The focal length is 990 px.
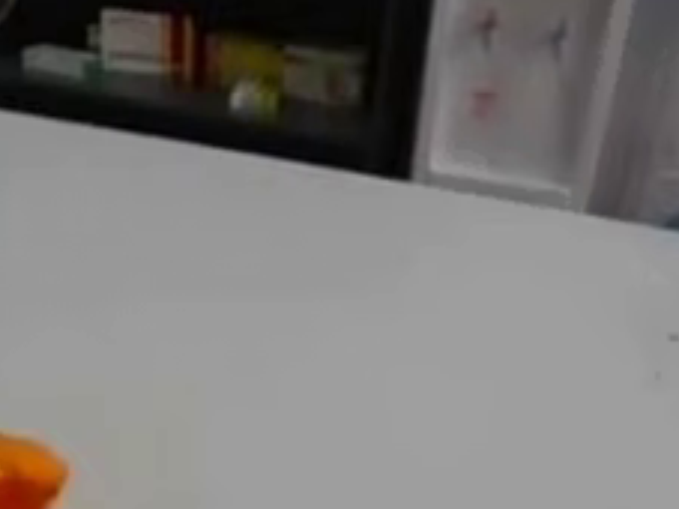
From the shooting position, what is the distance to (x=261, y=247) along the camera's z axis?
600 millimetres

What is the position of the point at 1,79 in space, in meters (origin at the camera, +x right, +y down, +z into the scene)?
(-0.628, -0.320, 1.896)

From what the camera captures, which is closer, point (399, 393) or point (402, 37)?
point (399, 393)

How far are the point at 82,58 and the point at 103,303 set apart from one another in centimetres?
154.0

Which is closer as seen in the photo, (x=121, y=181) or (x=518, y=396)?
(x=518, y=396)

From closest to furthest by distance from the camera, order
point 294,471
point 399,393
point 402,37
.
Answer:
point 294,471
point 399,393
point 402,37

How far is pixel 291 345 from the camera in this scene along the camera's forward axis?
0.505 m

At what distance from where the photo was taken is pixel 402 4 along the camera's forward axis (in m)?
1.859

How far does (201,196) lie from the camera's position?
2.162 feet

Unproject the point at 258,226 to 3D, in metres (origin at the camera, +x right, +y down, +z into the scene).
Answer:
(-0.050, -0.016, 0.625)

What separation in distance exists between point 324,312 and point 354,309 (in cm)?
1.7

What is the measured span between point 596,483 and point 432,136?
1.273 metres

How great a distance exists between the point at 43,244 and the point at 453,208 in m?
0.267

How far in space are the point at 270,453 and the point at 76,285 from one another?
0.575 ft

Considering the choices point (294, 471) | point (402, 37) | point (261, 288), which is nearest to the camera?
point (294, 471)

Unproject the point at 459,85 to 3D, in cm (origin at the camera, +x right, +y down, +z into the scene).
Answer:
(19.2, -26.6, 162.2)

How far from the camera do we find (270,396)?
463 mm

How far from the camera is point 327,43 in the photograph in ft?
6.451

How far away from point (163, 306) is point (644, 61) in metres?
1.543

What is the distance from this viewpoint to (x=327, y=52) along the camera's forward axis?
75.24 inches

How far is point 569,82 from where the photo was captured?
1.589 meters

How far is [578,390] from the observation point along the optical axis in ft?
1.611
